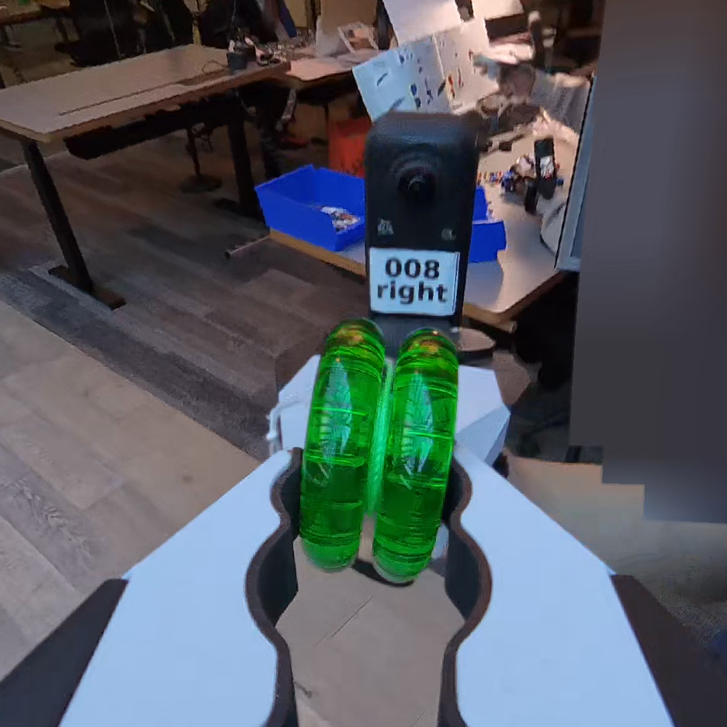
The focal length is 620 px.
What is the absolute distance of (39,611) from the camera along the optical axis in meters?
1.589

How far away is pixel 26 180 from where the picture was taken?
4.411 m

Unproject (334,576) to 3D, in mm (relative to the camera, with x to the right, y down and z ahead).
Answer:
(-81, 594, 1626)

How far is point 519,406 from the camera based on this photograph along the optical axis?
7.054 feet

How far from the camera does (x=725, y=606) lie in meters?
0.356

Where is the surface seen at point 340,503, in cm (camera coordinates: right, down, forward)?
(-0.4, 2.8, 11.8)

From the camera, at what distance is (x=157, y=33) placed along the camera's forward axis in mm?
5067

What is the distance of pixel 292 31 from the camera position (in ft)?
12.880

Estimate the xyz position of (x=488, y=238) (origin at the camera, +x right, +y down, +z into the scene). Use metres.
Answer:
(0.294, -0.264, 1.560)

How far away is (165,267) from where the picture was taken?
3276 millimetres

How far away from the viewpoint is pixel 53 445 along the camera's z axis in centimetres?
216.5

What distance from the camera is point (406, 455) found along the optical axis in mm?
113
